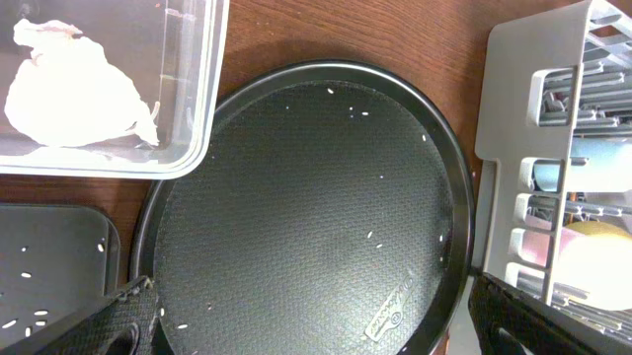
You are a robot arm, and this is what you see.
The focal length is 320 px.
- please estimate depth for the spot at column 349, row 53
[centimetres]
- 31.7 cm
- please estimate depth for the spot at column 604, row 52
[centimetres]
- 40.5 cm
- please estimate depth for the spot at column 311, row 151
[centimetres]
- 30.5 cm
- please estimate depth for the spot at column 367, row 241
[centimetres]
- 34.4 cm
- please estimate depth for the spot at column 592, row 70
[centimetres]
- 41.9 cm
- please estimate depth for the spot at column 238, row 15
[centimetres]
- 26.7 cm
